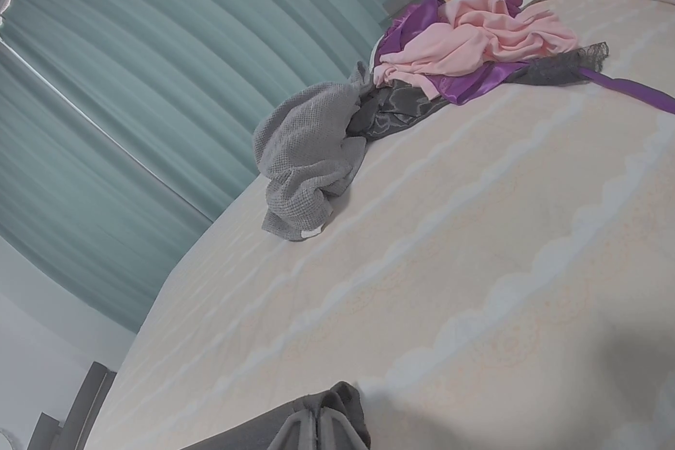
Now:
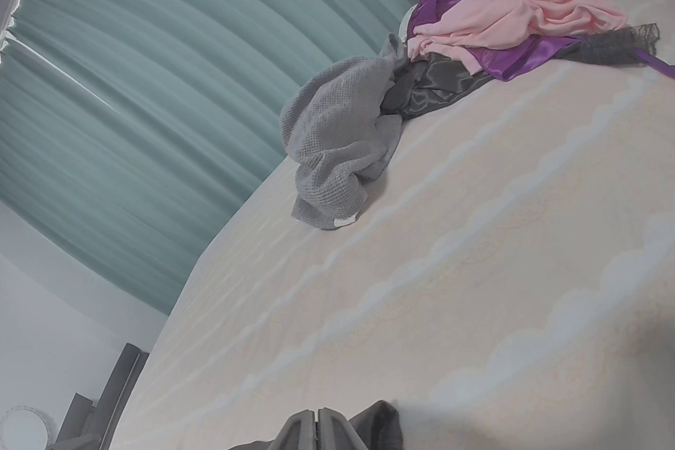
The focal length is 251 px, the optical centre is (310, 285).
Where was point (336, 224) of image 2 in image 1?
[303, 236]
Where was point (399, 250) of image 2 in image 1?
[358, 255]
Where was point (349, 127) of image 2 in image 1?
[317, 147]
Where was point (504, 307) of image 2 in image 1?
[447, 294]
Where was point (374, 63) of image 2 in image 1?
[342, 89]
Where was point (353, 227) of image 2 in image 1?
[319, 237]
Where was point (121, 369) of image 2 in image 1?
[89, 388]
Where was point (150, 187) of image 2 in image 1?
[122, 201]
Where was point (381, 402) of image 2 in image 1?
[342, 383]
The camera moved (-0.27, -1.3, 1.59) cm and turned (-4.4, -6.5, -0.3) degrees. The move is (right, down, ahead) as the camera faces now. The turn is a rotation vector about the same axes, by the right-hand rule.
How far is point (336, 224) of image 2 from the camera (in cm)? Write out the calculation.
Same point in image 1: (303, 236)
Lens distortion: small
Without the rotation = (303, 236) rotated by (4.4, 6.5, 0.3) degrees = (332, 215)
Parallax in y = 215 − 224 = -9 px, too small to triangulate
Depth by eye ≈ 24.6 cm
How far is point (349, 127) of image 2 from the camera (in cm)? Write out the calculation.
Same point in image 1: (317, 147)
Lens distortion: too large to triangulate
Depth by eye ≈ 23.8 cm
